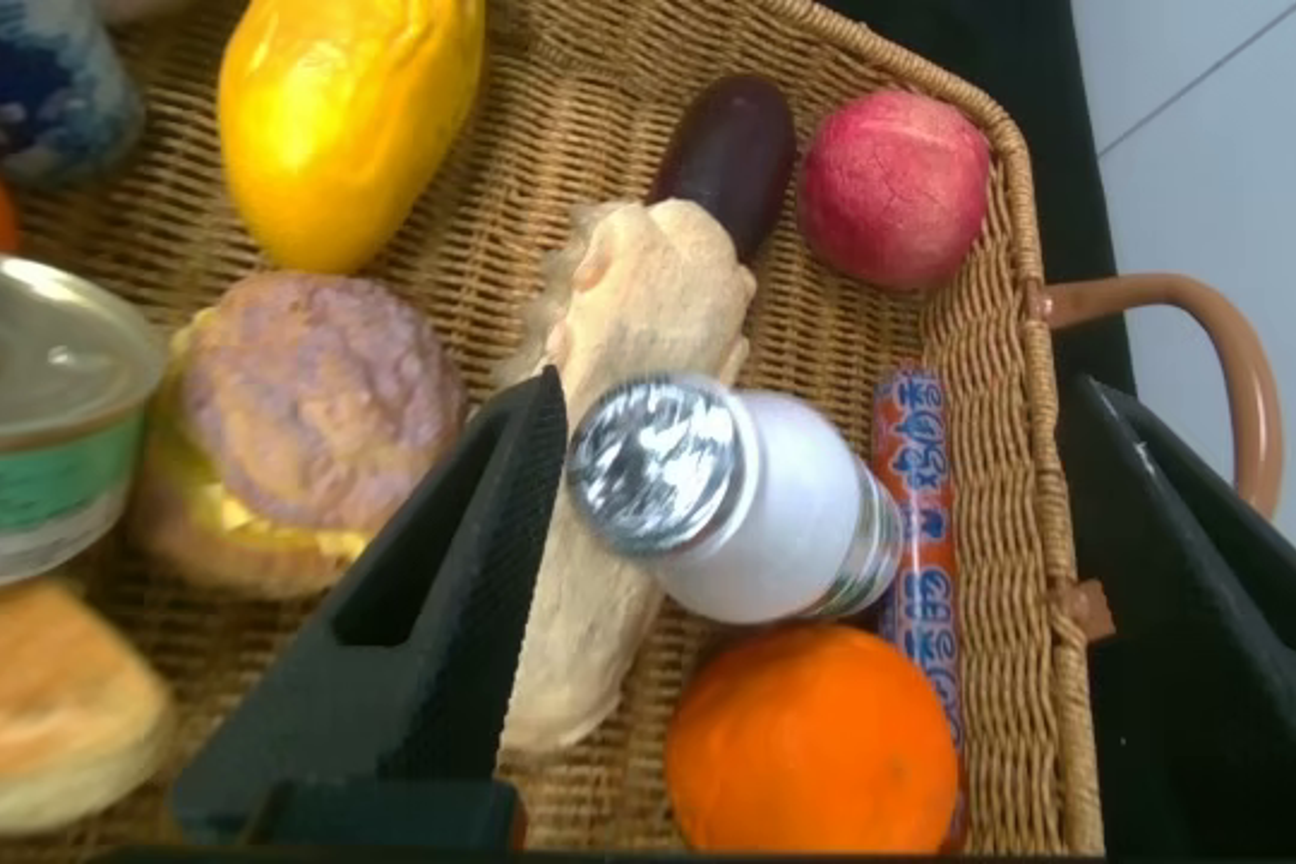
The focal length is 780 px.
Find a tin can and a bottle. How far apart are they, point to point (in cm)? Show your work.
Tin can: at (78, 351), depth ≈ 14.4 cm
Bottle: at (723, 490), depth ≈ 14.8 cm
Difference in the image plane ≈ 12.4 cm
Depth difference = 14.8 - 14.4 = 0.4 cm
Straight-line distance = √(difference in the image plane² + depth difference²) = √(12.4² + 0.4²) = 12.4 cm
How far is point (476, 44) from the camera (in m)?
0.241
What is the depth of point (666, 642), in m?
0.245
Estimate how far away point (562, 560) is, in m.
0.189
